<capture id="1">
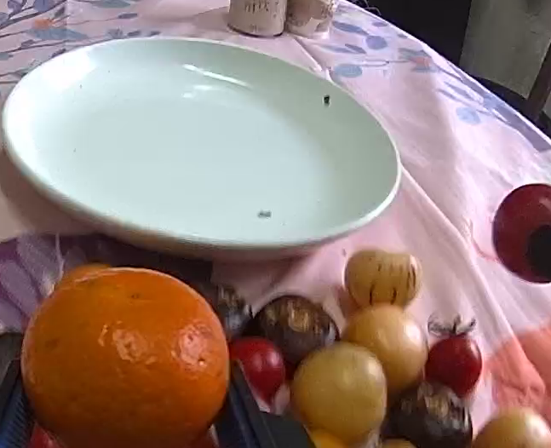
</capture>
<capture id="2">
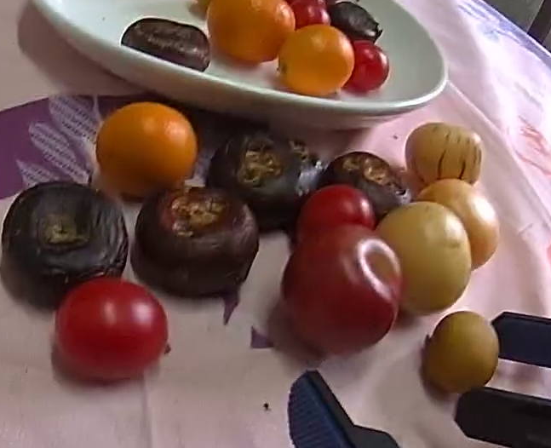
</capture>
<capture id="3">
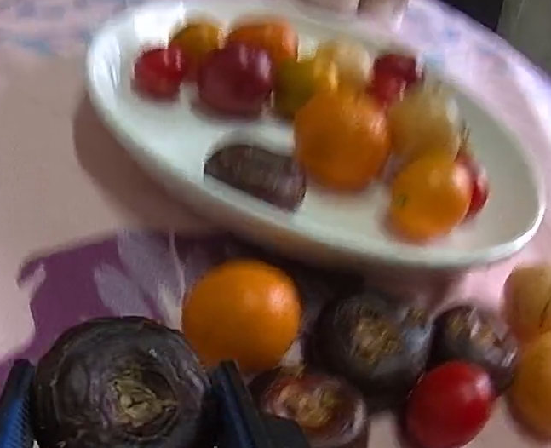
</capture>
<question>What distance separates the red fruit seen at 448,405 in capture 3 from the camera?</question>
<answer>0.154 m</answer>
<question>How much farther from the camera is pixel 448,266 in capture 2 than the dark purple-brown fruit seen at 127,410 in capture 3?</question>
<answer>0.077 m</answer>
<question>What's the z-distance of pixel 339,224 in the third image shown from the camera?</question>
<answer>0.232 m</answer>
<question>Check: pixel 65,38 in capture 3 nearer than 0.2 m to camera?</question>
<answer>no</answer>
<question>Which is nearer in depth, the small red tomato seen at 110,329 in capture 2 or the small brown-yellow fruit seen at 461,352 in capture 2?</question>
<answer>the small red tomato</answer>
